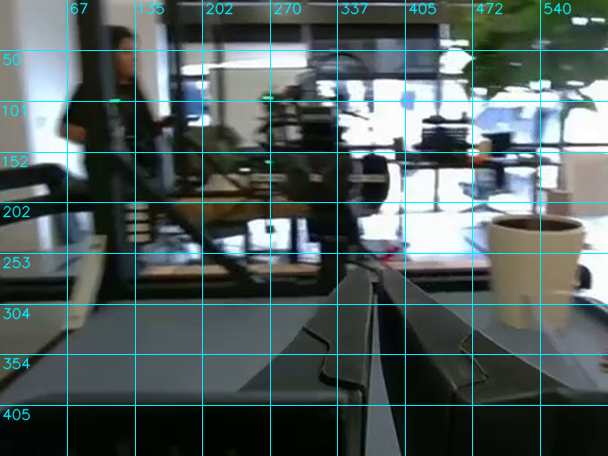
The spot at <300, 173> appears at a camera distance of 0.585 m.
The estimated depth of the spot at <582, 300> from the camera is 0.694 m.
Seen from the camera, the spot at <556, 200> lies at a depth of 5.074 m.
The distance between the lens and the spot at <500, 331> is 0.634 m.
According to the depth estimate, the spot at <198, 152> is 2.579 m from the camera.
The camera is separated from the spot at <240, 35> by 4.800 m.
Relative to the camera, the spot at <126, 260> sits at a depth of 0.855 m.
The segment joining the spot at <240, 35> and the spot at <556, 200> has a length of 3.791 m.
